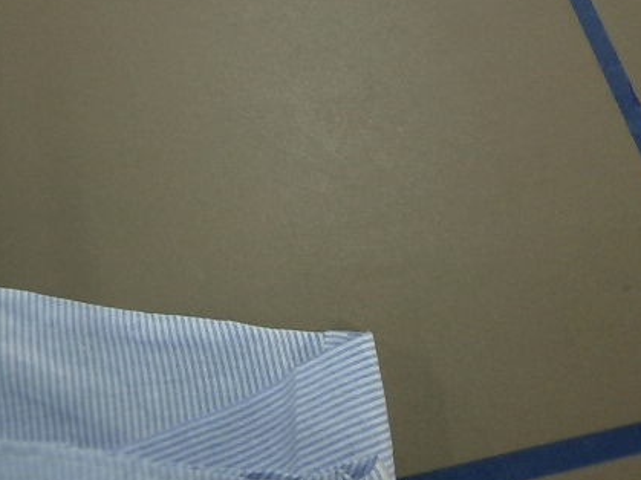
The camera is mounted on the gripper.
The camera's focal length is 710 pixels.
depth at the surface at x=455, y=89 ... 0.302 m
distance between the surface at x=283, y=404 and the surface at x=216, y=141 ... 0.110 m
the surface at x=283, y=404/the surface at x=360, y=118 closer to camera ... The surface at x=283, y=404
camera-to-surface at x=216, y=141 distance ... 0.286 m
